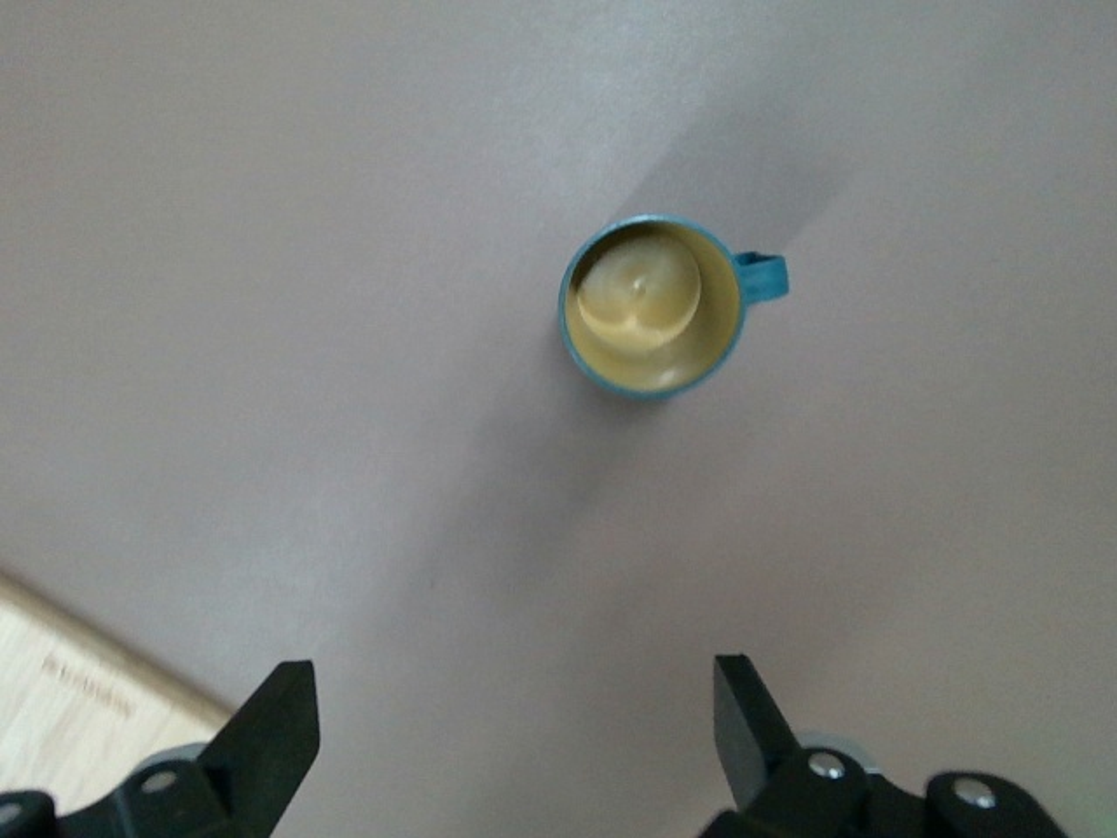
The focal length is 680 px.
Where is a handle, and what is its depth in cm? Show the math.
Position in the image: (761, 274)
Endpoints: (738, 280), (786, 270)
Size in pixels = √((786 - 738)² + (280 - 270)²) = 49 px
Real size ≈ 2.3 cm
Depth = focal length · real size / size in pixels = 680 · 2.3 / 49 = 31.9 cm
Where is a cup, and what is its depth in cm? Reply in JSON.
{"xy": [657, 295], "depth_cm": 39.8}
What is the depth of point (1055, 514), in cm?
42.6
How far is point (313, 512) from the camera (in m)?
0.449
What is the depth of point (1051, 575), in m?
0.438
